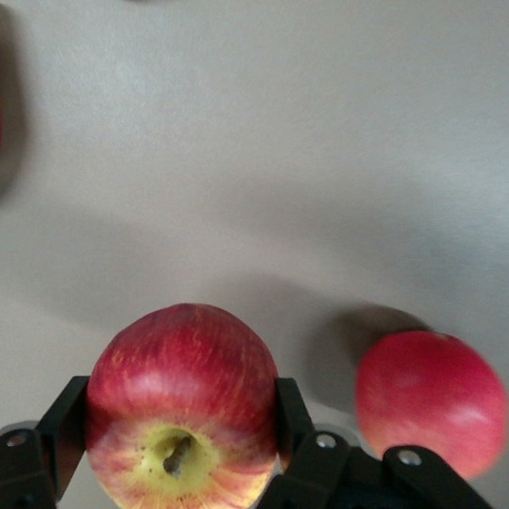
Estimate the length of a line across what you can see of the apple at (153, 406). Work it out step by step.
True size ≈ 6.1 cm
Edge pixels: (86, 406), (274, 406)
Size in pixels = 274 − 86 = 188 px
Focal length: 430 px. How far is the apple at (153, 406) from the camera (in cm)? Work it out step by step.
Depth = focal length × true size / size in pixels = 430 × 6.1 / 188 = 14.0 cm
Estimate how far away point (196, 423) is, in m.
0.13
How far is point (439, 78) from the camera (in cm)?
23.4
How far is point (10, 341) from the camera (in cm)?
29.8
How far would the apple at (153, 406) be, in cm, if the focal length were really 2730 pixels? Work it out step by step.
Depth = focal length × true size / size in pixels = 2730 × 6.1 / 188 = 88.6 cm
